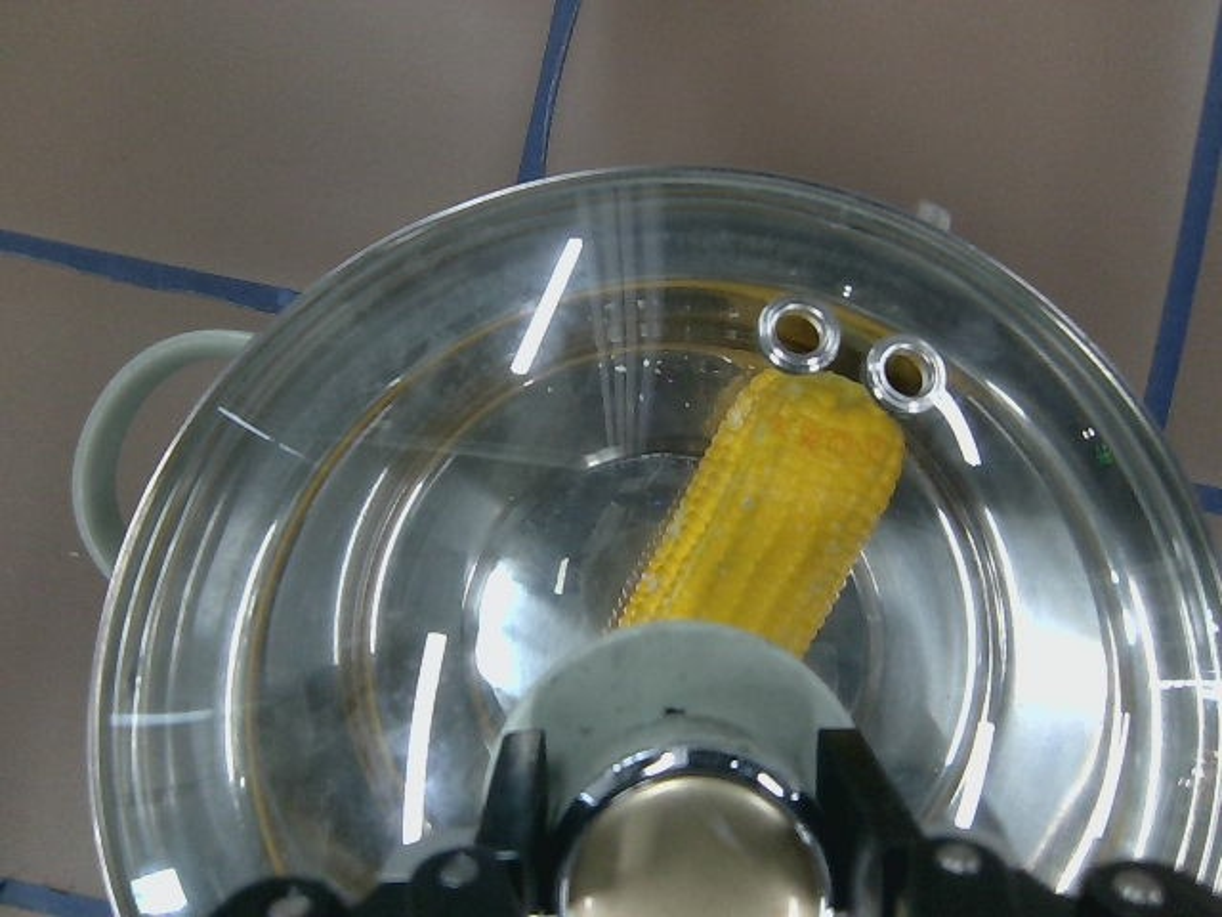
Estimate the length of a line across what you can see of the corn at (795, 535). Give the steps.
Real span ≈ 4.8 cm
Endpoints: (692, 478), (853, 567)
Span in pixels = √((853 − 692)² + (567 − 478)²) = 184 px
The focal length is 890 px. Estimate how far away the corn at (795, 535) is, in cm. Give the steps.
Depth = focal length × real span ÷ span in pixels = 890 × 4.8 ÷ 184 = 23.2 cm
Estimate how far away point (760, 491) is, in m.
0.23
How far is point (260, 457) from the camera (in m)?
0.21
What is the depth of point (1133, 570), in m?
0.20
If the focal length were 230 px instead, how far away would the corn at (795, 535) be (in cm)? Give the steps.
Depth = focal length × real span ÷ span in pixels = 230 × 4.8 ÷ 184 = 6.0 cm
